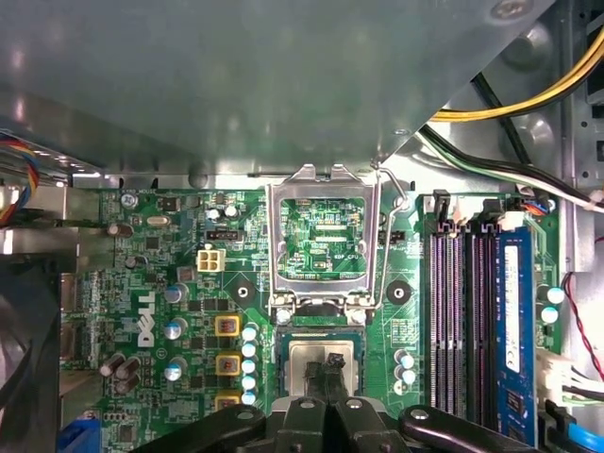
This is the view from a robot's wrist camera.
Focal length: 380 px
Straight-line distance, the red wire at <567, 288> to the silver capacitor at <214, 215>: 0.180 metres.
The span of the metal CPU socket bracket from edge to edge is 0.049 metres.
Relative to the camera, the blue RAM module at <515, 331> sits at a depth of 0.157 metres.
